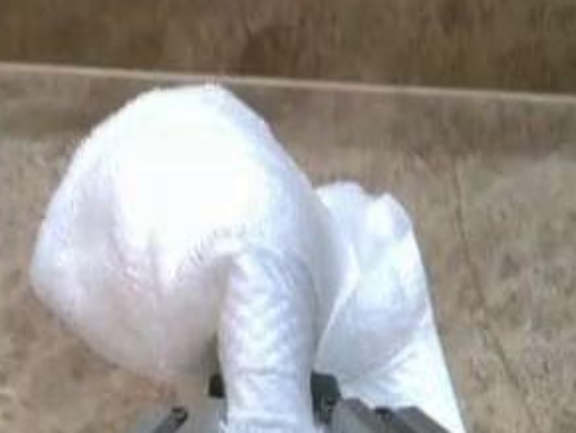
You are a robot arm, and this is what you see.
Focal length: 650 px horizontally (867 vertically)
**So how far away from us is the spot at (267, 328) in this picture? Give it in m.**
The spot at (267, 328) sits about 0.175m away.

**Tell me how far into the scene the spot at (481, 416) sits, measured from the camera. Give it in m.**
0.316m from the camera.

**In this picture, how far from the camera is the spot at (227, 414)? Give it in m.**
It's about 0.169m away.

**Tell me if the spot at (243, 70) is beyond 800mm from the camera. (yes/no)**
No

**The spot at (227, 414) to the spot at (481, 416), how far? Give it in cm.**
Roughly 18.5cm.

